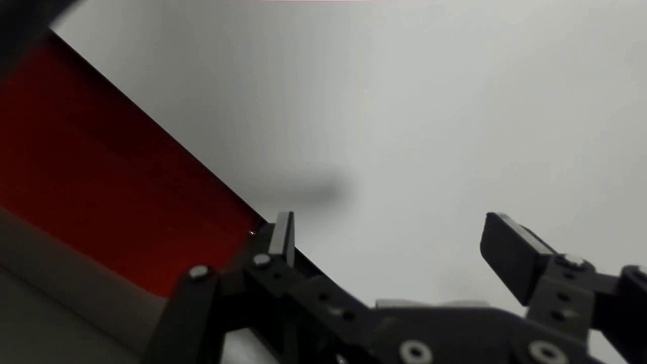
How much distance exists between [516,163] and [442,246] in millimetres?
87

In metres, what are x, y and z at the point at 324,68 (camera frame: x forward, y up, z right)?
(0.227, 0.074, 0.004)

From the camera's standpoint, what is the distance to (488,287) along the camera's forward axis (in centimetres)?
29.8

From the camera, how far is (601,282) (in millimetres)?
107

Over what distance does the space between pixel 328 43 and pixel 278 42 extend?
0.109 feet

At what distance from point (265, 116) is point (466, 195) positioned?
15.9 cm

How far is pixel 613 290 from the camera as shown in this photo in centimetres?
10.5

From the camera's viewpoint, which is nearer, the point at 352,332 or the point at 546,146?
the point at 352,332

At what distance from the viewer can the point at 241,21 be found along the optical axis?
22.0 centimetres

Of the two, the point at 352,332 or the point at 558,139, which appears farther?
the point at 558,139

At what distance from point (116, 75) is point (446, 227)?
0.275 metres

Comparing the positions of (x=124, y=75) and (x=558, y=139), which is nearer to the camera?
(x=558, y=139)

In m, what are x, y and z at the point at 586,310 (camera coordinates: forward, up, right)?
(0.084, -0.031, 0.065)

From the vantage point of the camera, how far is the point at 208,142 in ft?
0.889

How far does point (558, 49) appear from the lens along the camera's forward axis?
7.86 inches

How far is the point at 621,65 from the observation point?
198 mm

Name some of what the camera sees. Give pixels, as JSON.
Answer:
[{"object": "red chair", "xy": [116, 177]}]

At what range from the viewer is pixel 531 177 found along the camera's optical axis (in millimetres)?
242
